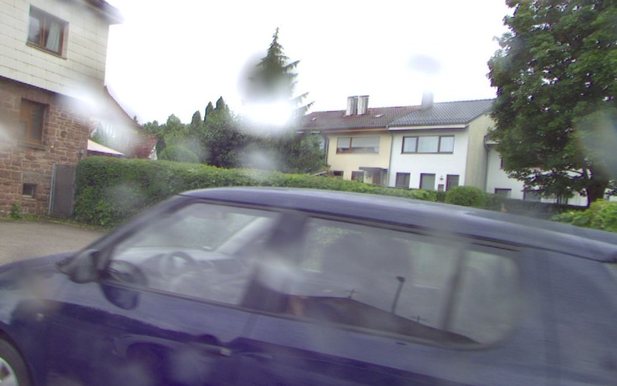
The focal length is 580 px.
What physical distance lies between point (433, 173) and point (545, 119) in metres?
17.1

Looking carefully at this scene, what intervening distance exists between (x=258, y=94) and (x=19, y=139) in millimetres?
13649

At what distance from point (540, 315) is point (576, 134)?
29.7m

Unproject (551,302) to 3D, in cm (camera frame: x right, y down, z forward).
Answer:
(74, 33, 190)

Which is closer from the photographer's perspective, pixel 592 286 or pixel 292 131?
pixel 592 286

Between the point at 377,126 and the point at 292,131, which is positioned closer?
the point at 292,131

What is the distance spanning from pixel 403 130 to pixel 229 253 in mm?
42458

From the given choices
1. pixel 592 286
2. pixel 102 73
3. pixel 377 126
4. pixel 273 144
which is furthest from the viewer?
pixel 377 126

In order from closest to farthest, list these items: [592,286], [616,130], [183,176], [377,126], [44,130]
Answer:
[592,286] → [183,176] → [44,130] → [616,130] → [377,126]

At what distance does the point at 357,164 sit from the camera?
47.6m

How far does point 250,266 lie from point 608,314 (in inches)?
85.8

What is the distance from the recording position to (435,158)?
1714 inches

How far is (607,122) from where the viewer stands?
23.9m

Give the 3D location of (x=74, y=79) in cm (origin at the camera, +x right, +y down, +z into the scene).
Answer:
(-733, -344, 1739)

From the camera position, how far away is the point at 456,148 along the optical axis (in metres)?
42.6

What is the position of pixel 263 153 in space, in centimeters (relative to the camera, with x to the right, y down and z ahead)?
(-182, -151, 2300)

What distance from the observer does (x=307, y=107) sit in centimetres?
3036

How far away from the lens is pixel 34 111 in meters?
16.7

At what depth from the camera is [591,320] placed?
1.88 metres

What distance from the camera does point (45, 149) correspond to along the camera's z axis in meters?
16.8

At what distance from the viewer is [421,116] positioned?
46.0 metres

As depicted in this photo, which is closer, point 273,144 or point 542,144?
point 542,144

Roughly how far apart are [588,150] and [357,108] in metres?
29.8
